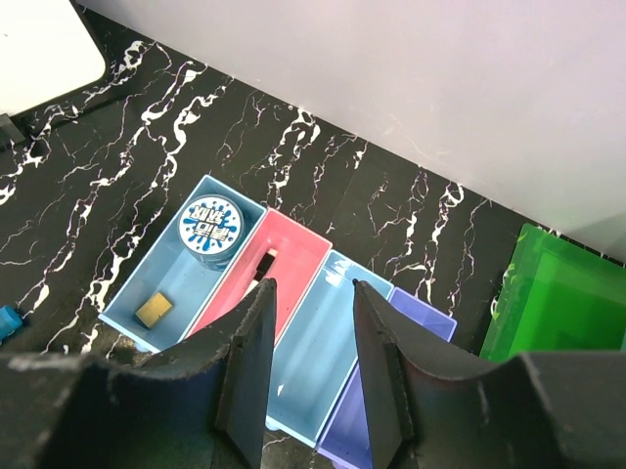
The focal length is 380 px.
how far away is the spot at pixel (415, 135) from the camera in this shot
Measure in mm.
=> 453 millimeters
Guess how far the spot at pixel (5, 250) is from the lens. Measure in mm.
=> 411 millimeters
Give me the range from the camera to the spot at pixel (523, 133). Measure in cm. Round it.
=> 38 centimeters
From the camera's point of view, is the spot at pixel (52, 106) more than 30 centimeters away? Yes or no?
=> yes
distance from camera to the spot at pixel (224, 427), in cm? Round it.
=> 7 centimeters
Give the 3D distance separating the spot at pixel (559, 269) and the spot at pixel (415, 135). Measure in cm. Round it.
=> 26 centimeters
